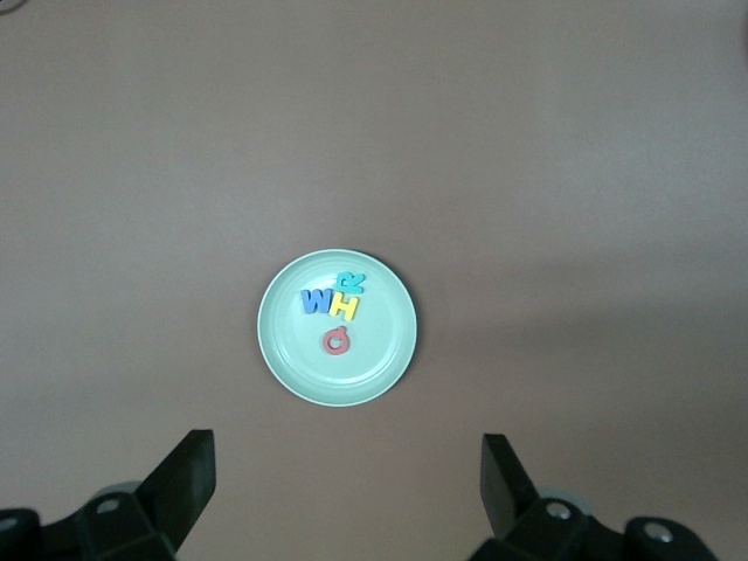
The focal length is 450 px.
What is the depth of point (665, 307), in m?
0.57
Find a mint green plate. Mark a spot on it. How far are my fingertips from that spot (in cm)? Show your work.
Where the fingertips would meet: pixel (349, 456), depth ≈ 16.4 cm
Mint green plate: pixel (354, 376), depth ≈ 59.4 cm
Ahead = object depth − fingertip depth = 59.4 − 16.4 = 43.0 cm
Right of the fingertips ≈ -2.0 cm
Down from the fingertips ≈ 5.8 cm
Distance = √(ahead² + right² + down²) = √(43.0² + (-2.0)² + 5.8²) = 43.4 cm
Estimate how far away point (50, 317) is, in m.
0.61
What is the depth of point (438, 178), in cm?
57.0
